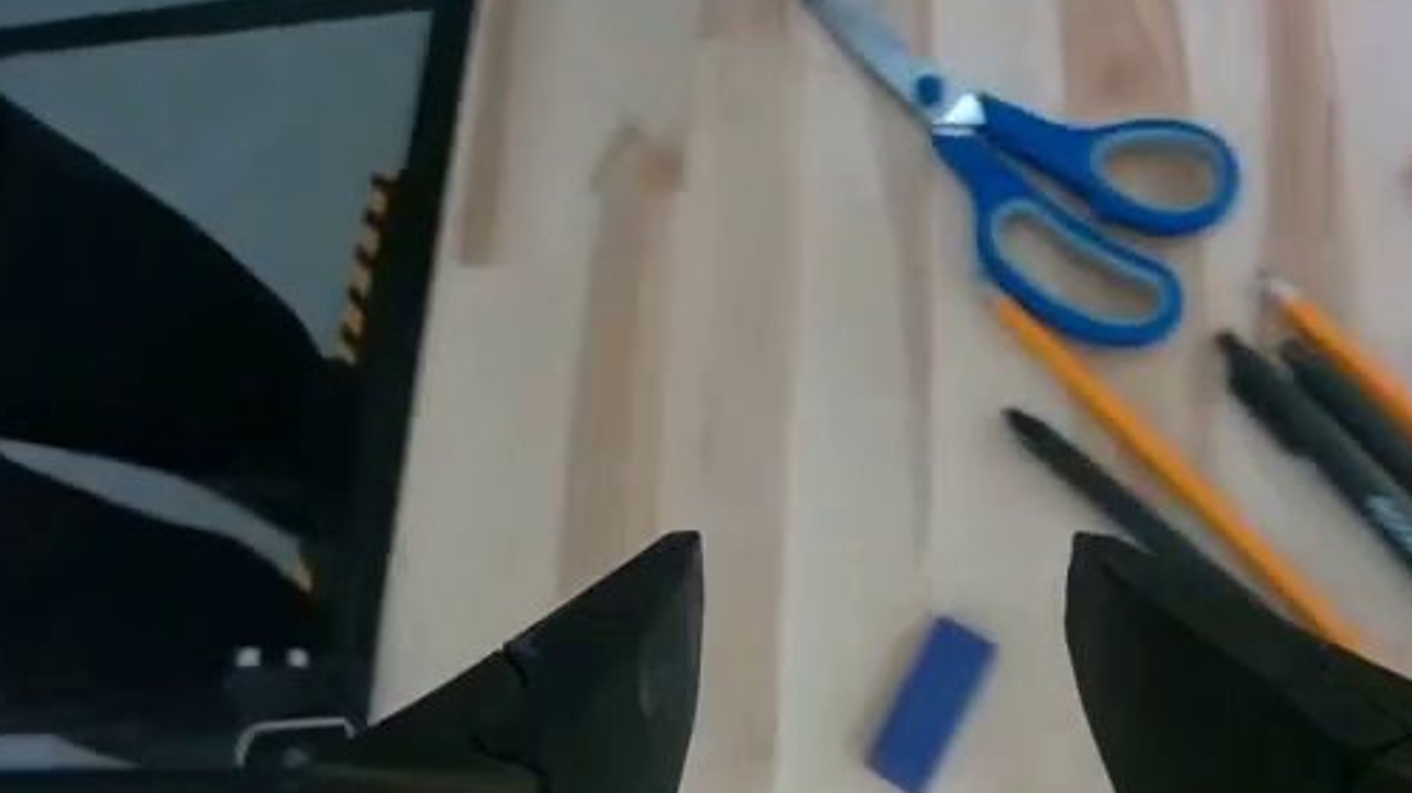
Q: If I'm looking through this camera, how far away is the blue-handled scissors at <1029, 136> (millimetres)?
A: About 301 millimetres.
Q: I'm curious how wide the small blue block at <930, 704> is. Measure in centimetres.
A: About 2.1 centimetres.
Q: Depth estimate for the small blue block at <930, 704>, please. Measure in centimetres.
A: About 27.0 centimetres.
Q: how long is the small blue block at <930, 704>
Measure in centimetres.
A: About 5.0 centimetres.
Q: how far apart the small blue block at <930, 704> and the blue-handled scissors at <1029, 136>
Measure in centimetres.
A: About 18.3 centimetres.
